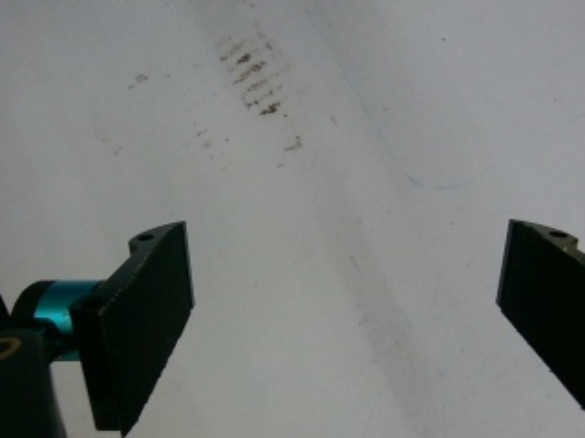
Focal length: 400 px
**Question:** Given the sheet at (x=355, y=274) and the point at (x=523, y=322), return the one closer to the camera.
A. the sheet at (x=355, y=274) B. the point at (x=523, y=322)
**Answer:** B

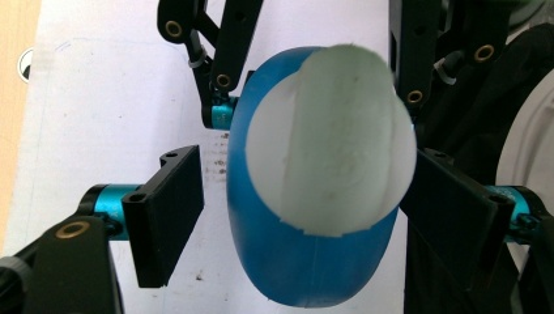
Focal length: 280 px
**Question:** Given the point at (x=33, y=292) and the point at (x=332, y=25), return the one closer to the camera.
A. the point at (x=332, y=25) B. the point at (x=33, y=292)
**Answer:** B

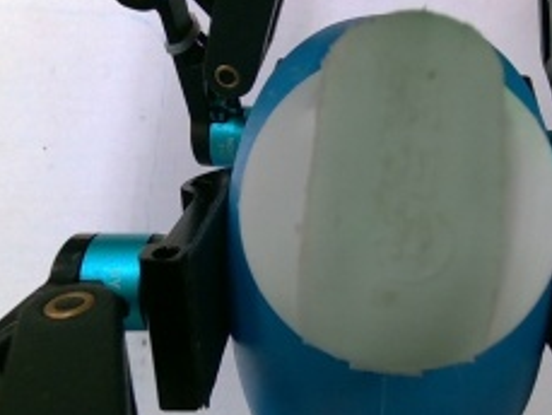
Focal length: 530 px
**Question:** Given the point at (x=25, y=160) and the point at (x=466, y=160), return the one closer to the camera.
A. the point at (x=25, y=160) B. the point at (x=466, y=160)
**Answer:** B

